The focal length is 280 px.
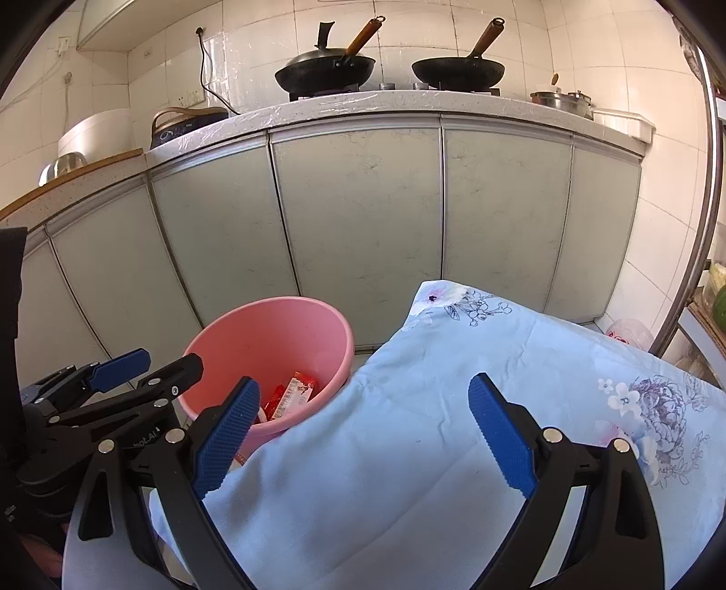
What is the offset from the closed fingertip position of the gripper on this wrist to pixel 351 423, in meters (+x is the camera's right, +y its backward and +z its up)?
(-0.012, -0.101, -0.072)

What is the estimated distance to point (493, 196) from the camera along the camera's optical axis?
0.618 metres

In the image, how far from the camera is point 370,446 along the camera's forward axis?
211 millimetres

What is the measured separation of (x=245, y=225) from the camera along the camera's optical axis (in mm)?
657

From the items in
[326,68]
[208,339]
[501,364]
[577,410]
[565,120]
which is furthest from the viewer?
[326,68]

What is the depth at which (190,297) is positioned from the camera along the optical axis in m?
0.779

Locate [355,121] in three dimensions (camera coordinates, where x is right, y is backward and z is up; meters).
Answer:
(-0.018, -0.525, 0.392)

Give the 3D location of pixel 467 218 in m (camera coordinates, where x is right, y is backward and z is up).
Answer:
(0.264, -0.655, 0.206)

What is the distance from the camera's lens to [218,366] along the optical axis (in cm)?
35.3

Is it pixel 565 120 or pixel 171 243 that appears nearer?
pixel 565 120

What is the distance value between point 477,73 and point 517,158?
12.70 inches

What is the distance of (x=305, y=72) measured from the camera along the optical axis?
23.50 inches

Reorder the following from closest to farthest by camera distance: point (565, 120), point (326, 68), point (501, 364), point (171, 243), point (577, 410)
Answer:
point (577, 410), point (501, 364), point (565, 120), point (326, 68), point (171, 243)

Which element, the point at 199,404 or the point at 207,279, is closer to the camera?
the point at 199,404

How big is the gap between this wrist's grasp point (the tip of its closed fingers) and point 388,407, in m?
0.129

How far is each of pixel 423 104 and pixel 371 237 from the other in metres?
0.351

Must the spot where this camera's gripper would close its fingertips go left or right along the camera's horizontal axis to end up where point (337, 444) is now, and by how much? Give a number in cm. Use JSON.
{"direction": "left", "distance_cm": 2.3}

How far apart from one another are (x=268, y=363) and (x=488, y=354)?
332 millimetres

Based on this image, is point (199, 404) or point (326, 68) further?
point (326, 68)

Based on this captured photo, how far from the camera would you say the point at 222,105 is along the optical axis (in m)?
0.896

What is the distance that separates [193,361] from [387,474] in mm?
164

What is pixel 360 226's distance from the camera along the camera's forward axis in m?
0.671

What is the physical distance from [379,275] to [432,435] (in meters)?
0.565

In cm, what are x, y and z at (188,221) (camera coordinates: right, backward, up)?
(-47.8, -63.8, 21.5)

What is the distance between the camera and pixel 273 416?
1.203ft

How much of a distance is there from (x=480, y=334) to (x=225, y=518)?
1.034 ft

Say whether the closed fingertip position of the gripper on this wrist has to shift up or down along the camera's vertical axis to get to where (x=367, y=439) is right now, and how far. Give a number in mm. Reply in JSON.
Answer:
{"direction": "down", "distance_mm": 82}
